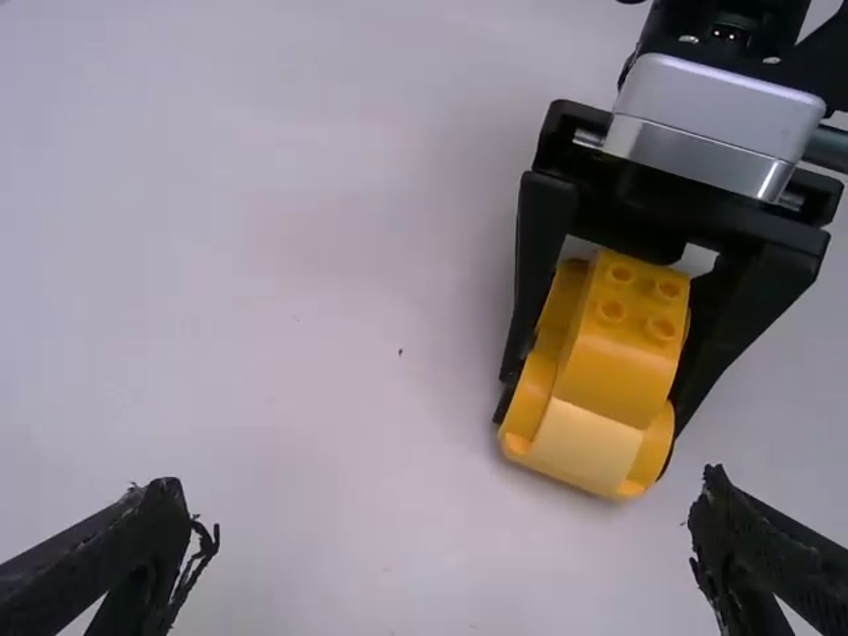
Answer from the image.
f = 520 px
- How far do I shift left or right to line up with the yellow studded block near <590, 416>?
- Best guess: 50 mm to the right.
- What forward distance along the gripper's pointing direction separates the fingertips from the yellow studded block near <590, 416>?
- About 69 mm, forward only.
